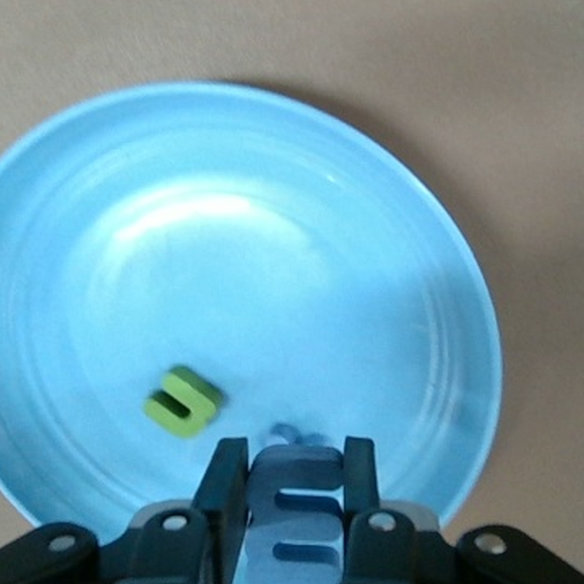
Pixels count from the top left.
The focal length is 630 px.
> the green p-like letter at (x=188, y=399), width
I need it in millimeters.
The estimated width of the green p-like letter at (x=188, y=399) is 22 millimeters.
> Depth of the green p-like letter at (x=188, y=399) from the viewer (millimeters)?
In camera coordinates, the green p-like letter at (x=188, y=399) has a depth of 238 millimeters.
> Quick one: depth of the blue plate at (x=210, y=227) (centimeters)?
In this image, the depth of the blue plate at (x=210, y=227) is roughly 22.6 centimeters.
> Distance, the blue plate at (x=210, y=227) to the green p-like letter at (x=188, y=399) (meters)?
The green p-like letter at (x=188, y=399) lies at a distance from the blue plate at (x=210, y=227) of about 0.066 meters.
